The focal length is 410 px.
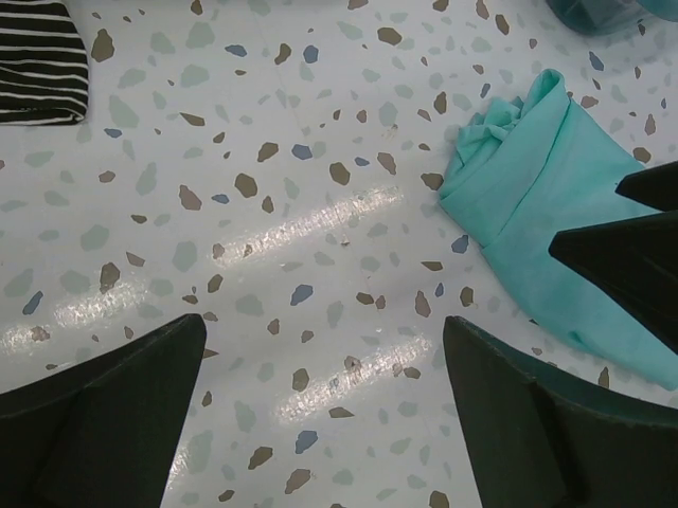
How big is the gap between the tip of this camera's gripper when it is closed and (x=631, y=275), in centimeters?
13.2

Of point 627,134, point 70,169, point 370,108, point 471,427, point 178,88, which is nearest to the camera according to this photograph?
point 471,427

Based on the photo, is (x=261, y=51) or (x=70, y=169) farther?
(x=261, y=51)

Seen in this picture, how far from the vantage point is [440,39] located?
353mm

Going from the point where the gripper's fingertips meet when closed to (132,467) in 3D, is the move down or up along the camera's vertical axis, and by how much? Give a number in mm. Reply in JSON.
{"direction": "down", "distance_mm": 26}

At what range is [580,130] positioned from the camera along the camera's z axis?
0.347 m

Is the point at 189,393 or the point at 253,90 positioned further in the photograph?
the point at 253,90

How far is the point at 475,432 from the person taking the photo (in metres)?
0.114

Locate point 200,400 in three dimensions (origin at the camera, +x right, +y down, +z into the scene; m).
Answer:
(-0.097, 0.096, 0.275)

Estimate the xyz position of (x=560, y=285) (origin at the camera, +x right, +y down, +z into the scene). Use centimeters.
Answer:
(17.3, 2.2, 32.9)

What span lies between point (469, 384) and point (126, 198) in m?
0.256

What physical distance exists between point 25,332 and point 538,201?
1.218ft

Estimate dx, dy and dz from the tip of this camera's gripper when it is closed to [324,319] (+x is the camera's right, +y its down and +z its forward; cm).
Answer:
(-0.7, 2.0, 15.3)

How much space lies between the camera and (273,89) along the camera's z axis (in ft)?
1.026

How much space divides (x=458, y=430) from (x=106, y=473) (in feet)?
0.915

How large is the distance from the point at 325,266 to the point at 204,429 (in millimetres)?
138

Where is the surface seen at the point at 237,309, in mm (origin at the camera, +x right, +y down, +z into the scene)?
(-75, 36, 287)

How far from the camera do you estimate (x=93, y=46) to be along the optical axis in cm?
28.5

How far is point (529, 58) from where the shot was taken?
37.3 cm

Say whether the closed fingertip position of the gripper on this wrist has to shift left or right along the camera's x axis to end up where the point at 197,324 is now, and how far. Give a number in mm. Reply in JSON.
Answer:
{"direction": "left", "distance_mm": 43}

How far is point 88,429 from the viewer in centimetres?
8.0

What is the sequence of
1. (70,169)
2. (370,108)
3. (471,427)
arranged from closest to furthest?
(471,427) < (70,169) < (370,108)

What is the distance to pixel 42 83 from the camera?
269 millimetres

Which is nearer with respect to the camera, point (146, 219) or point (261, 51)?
point (146, 219)

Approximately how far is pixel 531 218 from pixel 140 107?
0.991ft

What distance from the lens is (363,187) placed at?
32.0 centimetres

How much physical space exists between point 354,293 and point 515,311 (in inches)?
5.41
